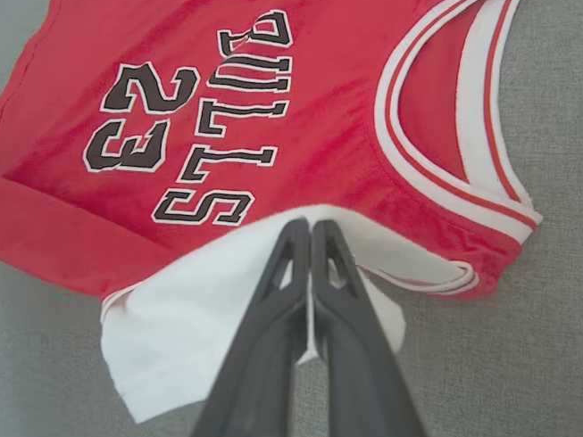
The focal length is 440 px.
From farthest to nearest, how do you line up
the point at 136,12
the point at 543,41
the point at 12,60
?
the point at 12,60
the point at 136,12
the point at 543,41

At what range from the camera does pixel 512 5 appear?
22.3 centimetres

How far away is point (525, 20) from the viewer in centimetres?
22.2

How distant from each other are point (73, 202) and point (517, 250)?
28.0 centimetres

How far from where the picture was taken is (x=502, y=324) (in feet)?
0.63

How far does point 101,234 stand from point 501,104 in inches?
9.15

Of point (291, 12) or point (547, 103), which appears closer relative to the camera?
point (547, 103)

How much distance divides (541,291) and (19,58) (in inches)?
17.93

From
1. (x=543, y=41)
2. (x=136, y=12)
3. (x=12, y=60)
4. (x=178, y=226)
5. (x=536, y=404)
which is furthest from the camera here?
(x=12, y=60)

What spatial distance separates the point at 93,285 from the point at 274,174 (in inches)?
4.59

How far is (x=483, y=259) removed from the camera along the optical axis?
193mm

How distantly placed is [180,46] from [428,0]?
0.18m

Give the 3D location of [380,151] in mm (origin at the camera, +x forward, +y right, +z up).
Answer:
(226, 47, 35)

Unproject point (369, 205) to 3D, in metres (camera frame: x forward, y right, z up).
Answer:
(0.221, 0.040, 0.007)

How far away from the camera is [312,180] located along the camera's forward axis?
24.0 cm

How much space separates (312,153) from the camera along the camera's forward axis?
24.4cm

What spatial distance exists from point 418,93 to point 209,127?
130 millimetres

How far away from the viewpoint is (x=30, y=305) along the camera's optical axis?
0.32 meters

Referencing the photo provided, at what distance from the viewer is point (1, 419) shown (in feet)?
1.04

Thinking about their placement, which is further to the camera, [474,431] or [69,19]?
[69,19]

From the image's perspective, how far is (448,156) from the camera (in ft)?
0.70

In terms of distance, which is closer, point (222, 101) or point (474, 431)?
point (474, 431)

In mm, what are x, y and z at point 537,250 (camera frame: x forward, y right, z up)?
(191, 111, -15)
